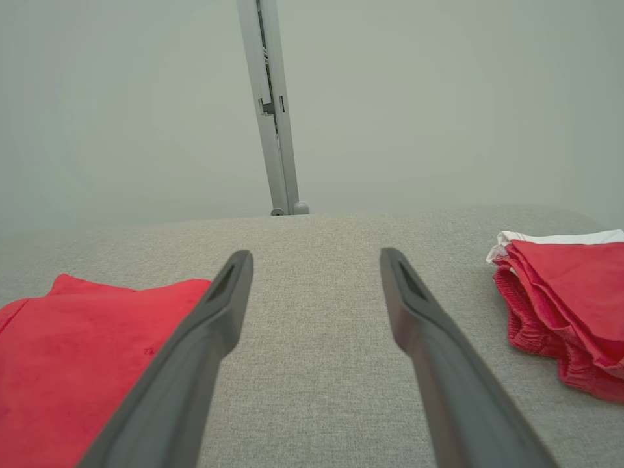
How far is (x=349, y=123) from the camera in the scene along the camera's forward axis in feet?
2.364

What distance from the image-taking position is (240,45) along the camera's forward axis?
65.1cm

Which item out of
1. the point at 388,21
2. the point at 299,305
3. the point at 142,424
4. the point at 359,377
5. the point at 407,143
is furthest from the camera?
the point at 407,143

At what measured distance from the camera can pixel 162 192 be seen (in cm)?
82.4

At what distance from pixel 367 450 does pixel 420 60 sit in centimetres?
68.3

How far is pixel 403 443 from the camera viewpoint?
0.207 m

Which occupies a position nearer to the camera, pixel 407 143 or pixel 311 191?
pixel 407 143

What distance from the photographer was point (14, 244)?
515 millimetres

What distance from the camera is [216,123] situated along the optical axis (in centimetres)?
73.1

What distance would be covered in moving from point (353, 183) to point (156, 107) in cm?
48.9

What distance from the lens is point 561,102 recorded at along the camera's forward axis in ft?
2.178

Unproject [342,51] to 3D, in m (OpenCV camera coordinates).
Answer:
(0.061, -0.371, 0.651)

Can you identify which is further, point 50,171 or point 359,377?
point 50,171

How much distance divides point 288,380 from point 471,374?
0.677 ft

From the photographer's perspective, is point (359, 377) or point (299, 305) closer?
point (359, 377)

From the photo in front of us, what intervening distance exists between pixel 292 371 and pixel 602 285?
256 millimetres

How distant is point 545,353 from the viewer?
0.242m

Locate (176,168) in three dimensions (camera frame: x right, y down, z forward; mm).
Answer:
(-337, -164, 789)

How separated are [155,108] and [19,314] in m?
0.573

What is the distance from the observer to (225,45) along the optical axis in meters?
0.652

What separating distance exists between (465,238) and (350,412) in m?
0.267

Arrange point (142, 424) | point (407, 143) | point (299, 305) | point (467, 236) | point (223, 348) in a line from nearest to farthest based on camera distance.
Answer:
point (142, 424) < point (223, 348) < point (299, 305) < point (467, 236) < point (407, 143)

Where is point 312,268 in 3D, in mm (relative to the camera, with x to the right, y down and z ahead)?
(0, 39, 365)
